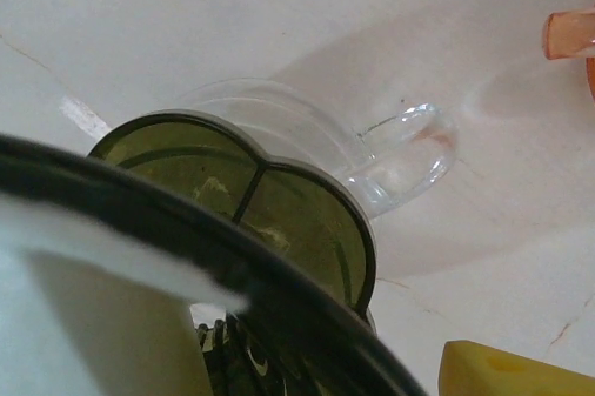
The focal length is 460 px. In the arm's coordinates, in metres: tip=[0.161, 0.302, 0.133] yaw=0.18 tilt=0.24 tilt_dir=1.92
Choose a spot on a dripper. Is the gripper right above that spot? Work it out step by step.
Dripper: at (281, 220)
Where the gripper would land: (317, 209)
Error right in the picture ~ -0.007 m
Error up in the picture ~ 0.024 m (as if seen from straight overhead; perspective puts the point's pixel below the landing spot)
Picture right, in the arm's axes = (cos(yaw), sin(yaw)) = (cos(0.18), sin(0.18)) = (0.984, 0.179)
Picture up, in the arm's axes = (-sin(yaw), cos(yaw)) = (-0.179, 0.984)
Move = error right * picture right + error up * picture up = -0.007 * (0.984, 0.179) + 0.024 * (-0.179, 0.984) = (-0.011, 0.022) m
Goal = tip + move = (0.161, 0.302) + (-0.011, 0.022) = (0.150, 0.324) m
Distance to move = sqrt((-0.011)**2 + 0.022**2) = 0.025 m
Lined up (within 0.02 m)? 0.025 >= 0.02, so no
